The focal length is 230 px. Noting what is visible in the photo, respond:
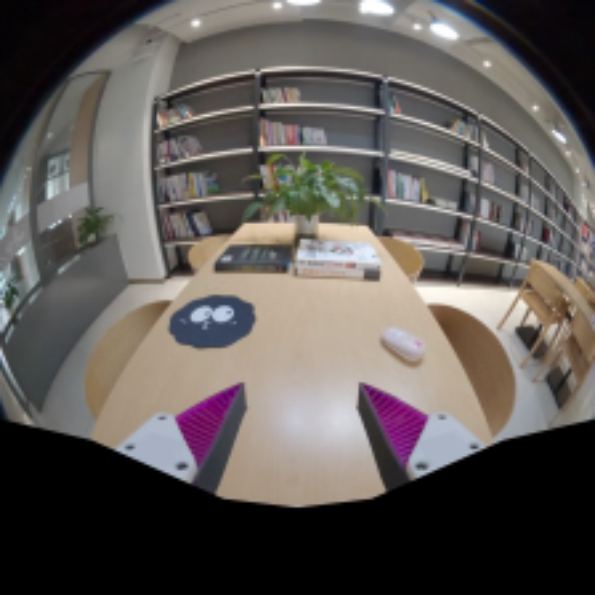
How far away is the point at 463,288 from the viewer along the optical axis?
2.212m

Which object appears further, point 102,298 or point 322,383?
point 102,298

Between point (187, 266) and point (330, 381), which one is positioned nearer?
point (330, 381)

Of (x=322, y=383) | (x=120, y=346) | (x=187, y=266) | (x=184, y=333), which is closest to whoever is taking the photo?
(x=322, y=383)

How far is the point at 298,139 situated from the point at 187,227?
141.9cm

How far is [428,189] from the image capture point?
1.968 meters

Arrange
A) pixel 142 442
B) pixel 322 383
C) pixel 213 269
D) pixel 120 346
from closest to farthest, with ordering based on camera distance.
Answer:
pixel 142 442 < pixel 322 383 < pixel 120 346 < pixel 213 269

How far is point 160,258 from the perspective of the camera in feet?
7.224

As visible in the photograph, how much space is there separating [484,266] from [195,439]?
11.397ft

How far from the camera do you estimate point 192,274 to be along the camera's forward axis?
7.814 feet

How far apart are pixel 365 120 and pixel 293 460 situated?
248.0cm

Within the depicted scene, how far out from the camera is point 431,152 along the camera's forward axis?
5.735 ft

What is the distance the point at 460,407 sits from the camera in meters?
0.299

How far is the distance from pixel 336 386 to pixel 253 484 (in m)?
0.212

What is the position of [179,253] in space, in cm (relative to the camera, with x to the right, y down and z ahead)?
(-146.5, -53.3, 257.3)

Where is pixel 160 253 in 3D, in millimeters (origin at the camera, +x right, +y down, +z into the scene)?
(-1500, -472, 2191)

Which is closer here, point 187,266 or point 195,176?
point 195,176

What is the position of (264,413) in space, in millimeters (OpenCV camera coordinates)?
(-52, 178, 322)

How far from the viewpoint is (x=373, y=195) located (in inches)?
79.52

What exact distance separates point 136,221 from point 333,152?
211.3cm

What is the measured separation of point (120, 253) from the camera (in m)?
2.091

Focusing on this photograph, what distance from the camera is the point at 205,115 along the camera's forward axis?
4.837 ft

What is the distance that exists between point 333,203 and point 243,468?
0.717 meters
